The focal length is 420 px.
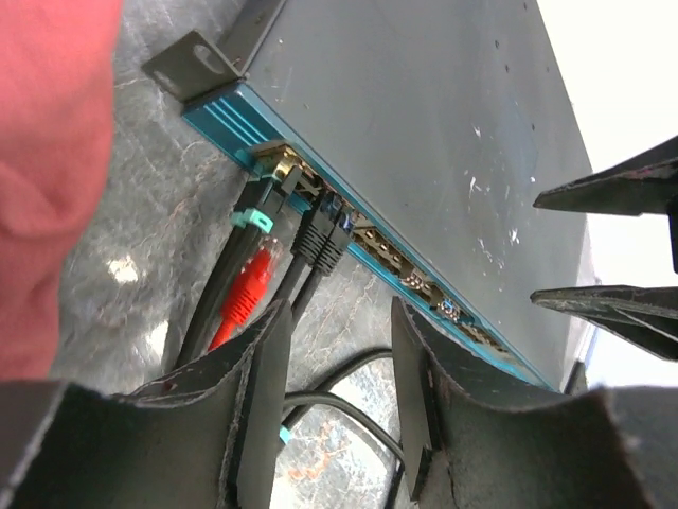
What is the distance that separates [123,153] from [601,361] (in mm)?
880

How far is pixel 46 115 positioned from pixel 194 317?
0.260ft

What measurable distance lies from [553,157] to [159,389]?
1.396 ft

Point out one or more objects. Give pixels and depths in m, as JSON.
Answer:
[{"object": "teal-clipped plug", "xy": [254, 220], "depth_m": 0.164}, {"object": "red plug", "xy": [246, 295], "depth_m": 0.186}, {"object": "black plug", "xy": [323, 235], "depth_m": 0.192}]

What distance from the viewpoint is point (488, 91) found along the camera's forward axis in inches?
11.54

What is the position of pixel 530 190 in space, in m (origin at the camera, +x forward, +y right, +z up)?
(0.358, 0.161, 0.057)

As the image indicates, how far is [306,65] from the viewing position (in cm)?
16.4

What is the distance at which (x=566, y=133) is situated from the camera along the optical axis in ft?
1.428

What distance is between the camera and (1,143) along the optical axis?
11.0cm

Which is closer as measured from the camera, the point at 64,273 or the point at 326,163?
the point at 64,273

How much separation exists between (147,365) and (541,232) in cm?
34.5

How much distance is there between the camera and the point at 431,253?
0.782 feet

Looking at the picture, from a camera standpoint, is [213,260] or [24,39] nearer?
[24,39]

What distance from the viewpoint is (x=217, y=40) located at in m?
0.183

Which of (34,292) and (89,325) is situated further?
(89,325)

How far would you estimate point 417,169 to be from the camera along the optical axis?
22.6 centimetres

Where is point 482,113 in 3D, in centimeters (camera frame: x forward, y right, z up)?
(28.6, 9.5, 9.8)

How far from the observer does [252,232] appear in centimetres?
16.6
